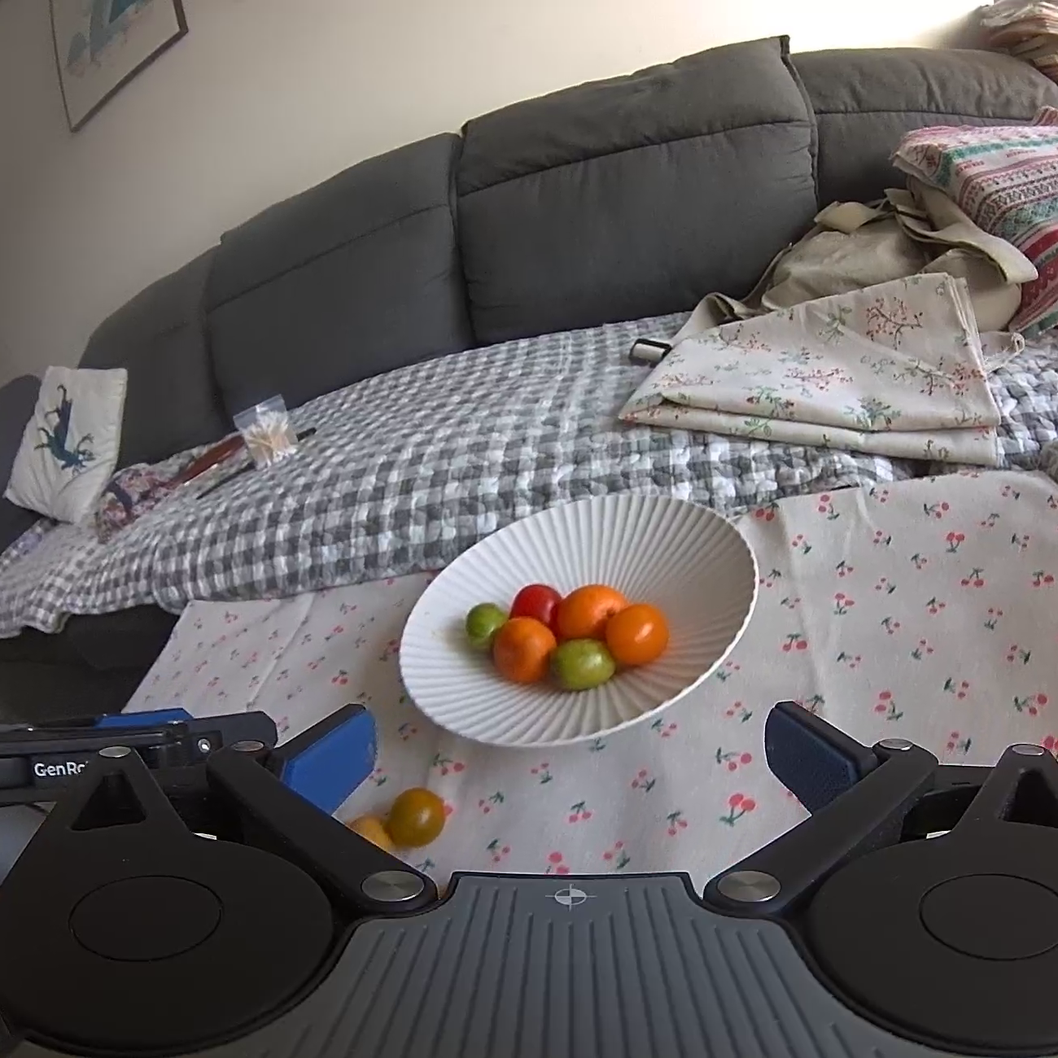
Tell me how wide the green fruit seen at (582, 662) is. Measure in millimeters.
It's about 33 millimeters across.
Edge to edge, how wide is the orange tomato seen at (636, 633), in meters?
About 0.033 meters across.
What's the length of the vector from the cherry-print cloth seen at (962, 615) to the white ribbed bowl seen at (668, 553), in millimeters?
Close to 187 millimeters.
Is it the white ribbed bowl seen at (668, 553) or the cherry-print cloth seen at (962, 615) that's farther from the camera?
My answer is the white ribbed bowl.
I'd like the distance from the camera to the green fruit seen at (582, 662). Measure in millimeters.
The green fruit seen at (582, 662) sits about 315 millimeters away.
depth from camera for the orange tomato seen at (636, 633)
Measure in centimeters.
It's 31.5 centimeters away.
